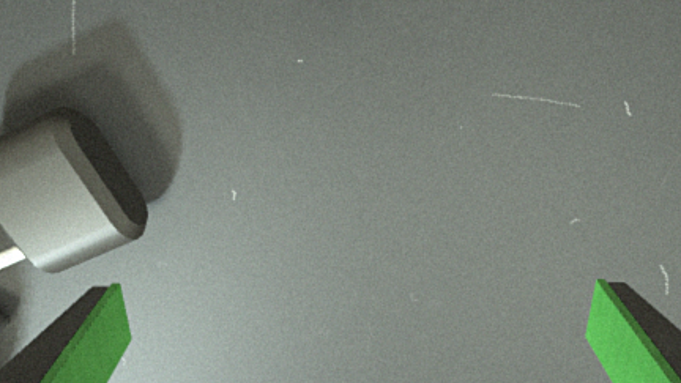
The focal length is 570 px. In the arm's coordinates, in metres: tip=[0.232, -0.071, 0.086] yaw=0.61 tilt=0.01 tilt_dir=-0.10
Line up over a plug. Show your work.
Plug: at (52, 193)
Spot straight below the gripper: (354, 180)
Offset right in the picture ≈ -0.072 m
Offset up in the picture ≈ 0.005 m (as if seen from straight overhead; perspective puts the point's pixel below the landing spot)
Picture right, in the arm's axes = (cos(yaw), sin(yaw)) = (cos(0.61), sin(0.61)) = (0.820, 0.573)
Picture up, in the arm's axes = (-sin(yaw), cos(yaw)) = (-0.573, 0.820)
Move = offset right * picture right + offset up * picture up = -0.072 * (0.820, 0.573) + 0.005 * (-0.573, 0.820) = (-0.062, -0.037) m
New position = tip + move = (0.232, -0.071) + (-0.062, -0.037) = (0.170, -0.108) m
Length of the move = sqrt((-0.062)^2 + (-0.037)^2) = 0.072 m
Lined up already (within 0.02 m)? 0.072 >= 0.02, so no
